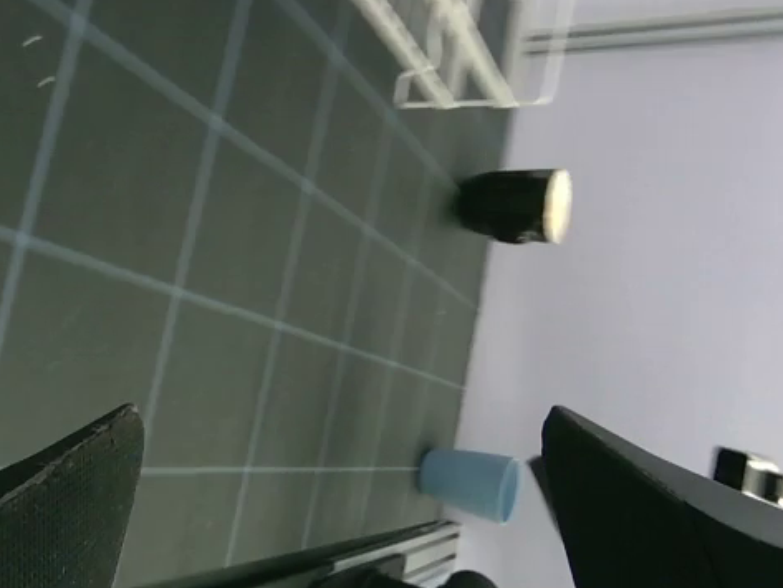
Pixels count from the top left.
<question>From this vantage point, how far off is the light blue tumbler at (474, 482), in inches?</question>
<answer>approximately 28.8 in</answer>
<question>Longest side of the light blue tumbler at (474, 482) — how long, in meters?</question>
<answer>approximately 0.116 m</answer>
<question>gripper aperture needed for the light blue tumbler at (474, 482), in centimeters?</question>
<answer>approximately 6.8 cm</answer>
